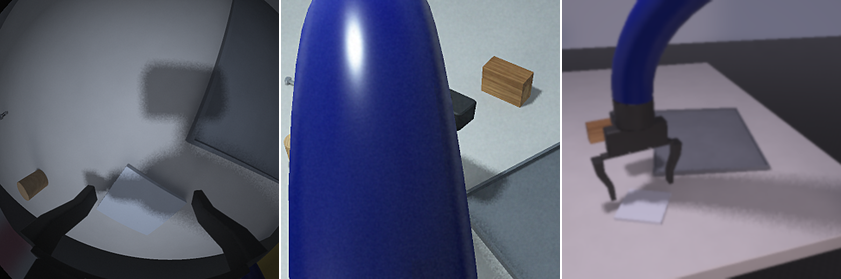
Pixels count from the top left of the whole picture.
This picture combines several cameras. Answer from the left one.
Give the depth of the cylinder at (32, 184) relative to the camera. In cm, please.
It's 11.2 cm away.
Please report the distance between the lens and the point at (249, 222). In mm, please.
Its depth is about 123 mm.
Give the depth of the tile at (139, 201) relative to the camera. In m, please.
0.122 m or so.
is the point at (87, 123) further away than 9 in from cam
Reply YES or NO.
NO
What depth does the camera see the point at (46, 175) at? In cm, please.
The camera is 14.1 cm from the point at (46, 175).
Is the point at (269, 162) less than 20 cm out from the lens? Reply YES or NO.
YES
